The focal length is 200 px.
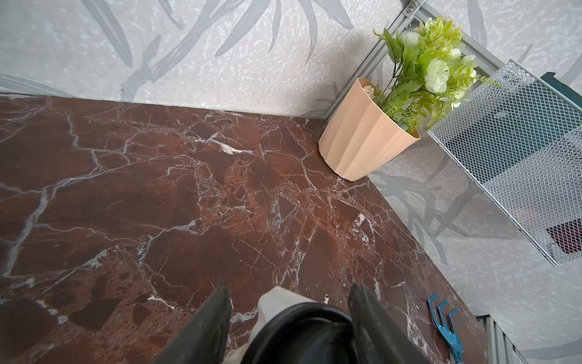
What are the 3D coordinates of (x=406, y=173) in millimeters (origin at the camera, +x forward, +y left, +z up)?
(648, -370, 22)

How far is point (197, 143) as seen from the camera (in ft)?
1.154

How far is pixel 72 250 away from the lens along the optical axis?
7.68 inches

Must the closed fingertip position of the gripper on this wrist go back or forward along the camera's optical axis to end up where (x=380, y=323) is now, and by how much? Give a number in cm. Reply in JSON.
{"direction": "back", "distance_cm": 2.7}

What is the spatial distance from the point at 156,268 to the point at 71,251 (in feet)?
0.244

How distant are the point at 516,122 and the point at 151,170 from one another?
0.674 metres

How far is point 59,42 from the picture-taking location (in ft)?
0.832

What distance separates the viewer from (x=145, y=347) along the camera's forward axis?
0.185 m

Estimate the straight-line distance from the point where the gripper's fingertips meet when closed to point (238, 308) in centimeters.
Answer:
18.5

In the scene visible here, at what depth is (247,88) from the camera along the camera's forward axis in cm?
47.7

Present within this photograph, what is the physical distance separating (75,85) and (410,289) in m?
0.682

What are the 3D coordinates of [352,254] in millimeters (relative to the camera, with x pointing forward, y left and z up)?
(407, -126, -137)

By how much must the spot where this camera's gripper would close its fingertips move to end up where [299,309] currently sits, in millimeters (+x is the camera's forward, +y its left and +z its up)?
(1, -5, -6)

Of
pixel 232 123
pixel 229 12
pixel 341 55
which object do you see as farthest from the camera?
pixel 341 55

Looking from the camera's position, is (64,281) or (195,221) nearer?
(64,281)

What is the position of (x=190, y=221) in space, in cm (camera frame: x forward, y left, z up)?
(27.0, 13.1, -5.0)

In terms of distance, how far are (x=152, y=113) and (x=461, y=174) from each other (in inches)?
28.93

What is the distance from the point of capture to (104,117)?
286mm

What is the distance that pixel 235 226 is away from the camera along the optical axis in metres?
0.302

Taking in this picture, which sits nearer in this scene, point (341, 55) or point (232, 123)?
point (232, 123)

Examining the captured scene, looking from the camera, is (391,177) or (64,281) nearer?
(64,281)

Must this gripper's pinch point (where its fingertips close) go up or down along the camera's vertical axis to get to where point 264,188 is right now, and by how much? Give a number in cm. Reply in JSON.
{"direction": "up", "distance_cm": 3.7}

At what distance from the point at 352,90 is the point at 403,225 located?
383mm

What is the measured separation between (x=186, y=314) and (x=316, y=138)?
1.626 ft

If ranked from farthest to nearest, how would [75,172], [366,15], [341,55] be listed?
[341,55]
[366,15]
[75,172]

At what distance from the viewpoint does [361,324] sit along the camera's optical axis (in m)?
0.078

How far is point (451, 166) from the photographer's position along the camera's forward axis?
1.866ft
